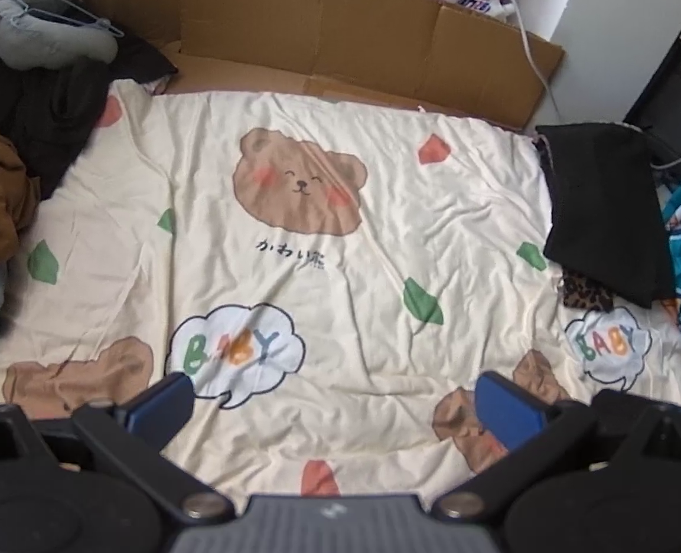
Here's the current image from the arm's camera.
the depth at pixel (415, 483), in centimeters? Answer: About 45.4 cm.
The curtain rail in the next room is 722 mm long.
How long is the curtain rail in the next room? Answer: The curtain rail in the next room is 722 mm long.
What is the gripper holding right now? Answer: Nothing
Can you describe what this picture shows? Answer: A gripper with blue pads is open above a cream sheet printed with bears, leaves and speech bubbles, with dark fabric on both sides and cardboard behind it.
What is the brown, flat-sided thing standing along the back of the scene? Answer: A piece of cardboard
